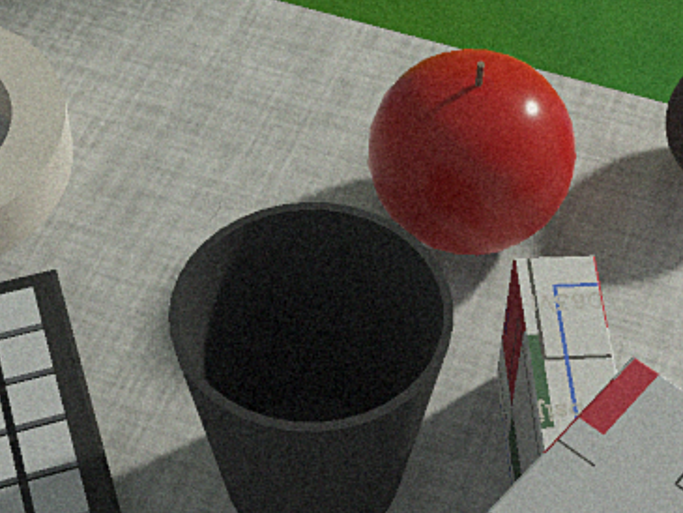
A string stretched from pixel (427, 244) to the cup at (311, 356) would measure 7.0 cm.
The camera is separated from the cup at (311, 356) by 55.7 cm.
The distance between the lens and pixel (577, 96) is 66.7 cm.
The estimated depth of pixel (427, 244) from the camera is 59.9 cm.
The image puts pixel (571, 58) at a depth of 114.8 cm.
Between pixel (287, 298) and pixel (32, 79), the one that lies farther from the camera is pixel (32, 79).
